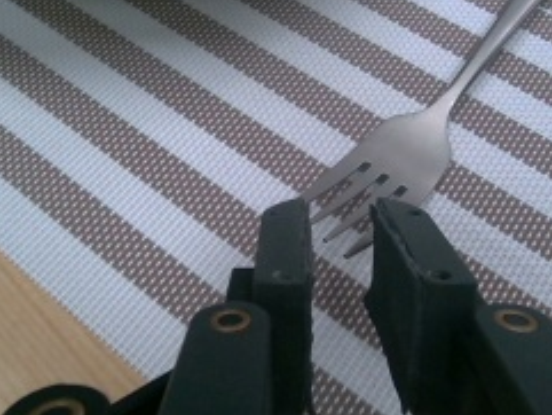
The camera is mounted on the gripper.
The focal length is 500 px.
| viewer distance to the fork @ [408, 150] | 140 millimetres. |
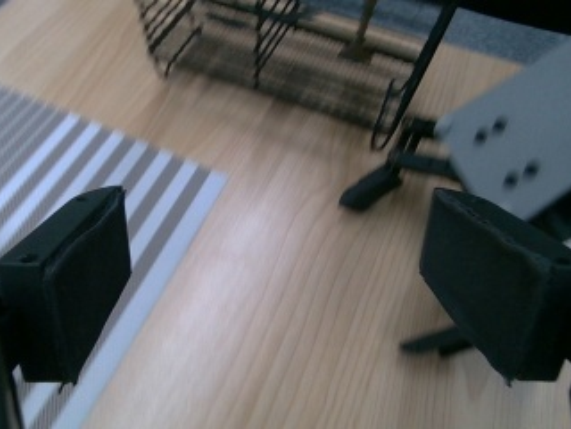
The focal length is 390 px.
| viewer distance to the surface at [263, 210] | 276 millimetres. |
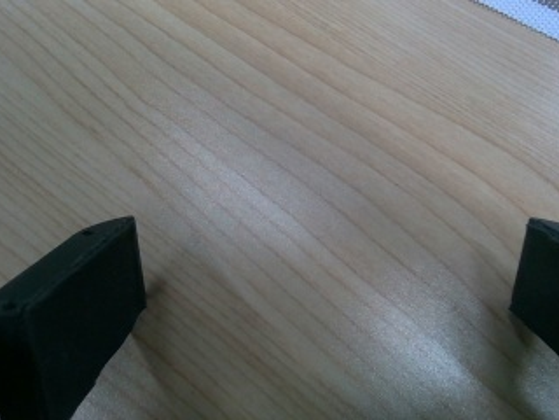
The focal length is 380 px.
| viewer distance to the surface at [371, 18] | 143 millimetres. |
